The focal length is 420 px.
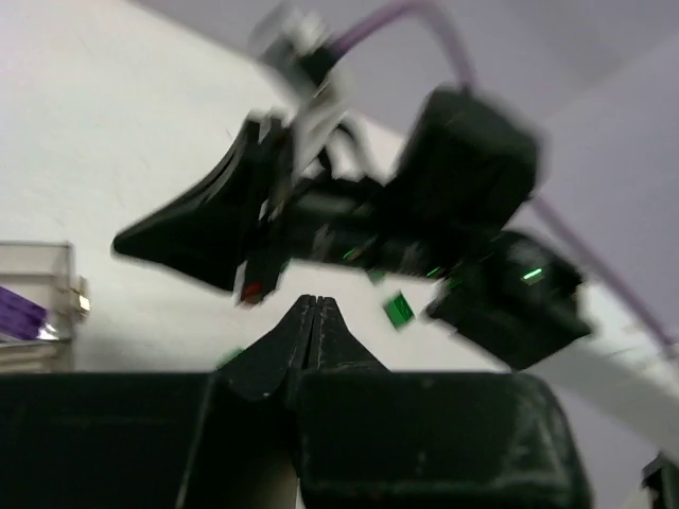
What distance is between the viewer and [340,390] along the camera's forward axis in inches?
1.30

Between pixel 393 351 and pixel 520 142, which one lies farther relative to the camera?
pixel 393 351

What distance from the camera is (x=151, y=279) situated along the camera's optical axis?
429 mm

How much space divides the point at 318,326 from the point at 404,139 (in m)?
0.86

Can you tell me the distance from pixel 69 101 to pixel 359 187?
0.38 m

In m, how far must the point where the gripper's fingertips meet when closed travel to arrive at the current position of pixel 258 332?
0.35

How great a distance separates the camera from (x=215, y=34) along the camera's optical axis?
0.63 m

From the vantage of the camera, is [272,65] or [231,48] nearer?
[272,65]

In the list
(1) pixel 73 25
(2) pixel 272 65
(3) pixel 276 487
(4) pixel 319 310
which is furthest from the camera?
(1) pixel 73 25

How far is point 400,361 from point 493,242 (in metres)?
0.42

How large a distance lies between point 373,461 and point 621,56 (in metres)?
1.03

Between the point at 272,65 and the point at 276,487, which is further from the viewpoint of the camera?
the point at 272,65

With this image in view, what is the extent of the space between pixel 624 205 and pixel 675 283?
6.44 inches

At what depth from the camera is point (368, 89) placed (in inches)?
30.64

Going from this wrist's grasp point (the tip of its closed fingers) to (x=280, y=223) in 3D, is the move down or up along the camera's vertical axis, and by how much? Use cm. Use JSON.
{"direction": "up", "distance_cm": 3.6}

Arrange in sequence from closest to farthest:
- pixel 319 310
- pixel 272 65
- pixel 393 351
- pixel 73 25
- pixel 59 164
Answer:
pixel 319 310 < pixel 272 65 < pixel 59 164 < pixel 73 25 < pixel 393 351

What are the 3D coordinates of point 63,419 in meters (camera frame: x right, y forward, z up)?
(-0.021, 0.032, -0.012)

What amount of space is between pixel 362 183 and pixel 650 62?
0.84 m

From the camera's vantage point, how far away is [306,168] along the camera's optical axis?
23.0 centimetres

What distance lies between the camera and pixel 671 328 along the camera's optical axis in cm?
68.9

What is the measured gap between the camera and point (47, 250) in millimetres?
335

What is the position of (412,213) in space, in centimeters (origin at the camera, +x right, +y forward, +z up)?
(4.7, 24.1, 2.6)

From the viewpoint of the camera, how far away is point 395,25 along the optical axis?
2.173 feet

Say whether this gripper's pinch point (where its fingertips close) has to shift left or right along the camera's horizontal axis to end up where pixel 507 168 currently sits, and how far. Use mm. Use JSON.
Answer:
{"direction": "right", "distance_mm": 91}

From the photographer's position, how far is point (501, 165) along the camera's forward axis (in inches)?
7.94

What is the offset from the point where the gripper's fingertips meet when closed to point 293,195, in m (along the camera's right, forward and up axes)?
(-0.015, 0.076, 0.051)

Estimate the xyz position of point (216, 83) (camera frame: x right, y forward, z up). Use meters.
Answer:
(-0.166, 0.602, 0.255)
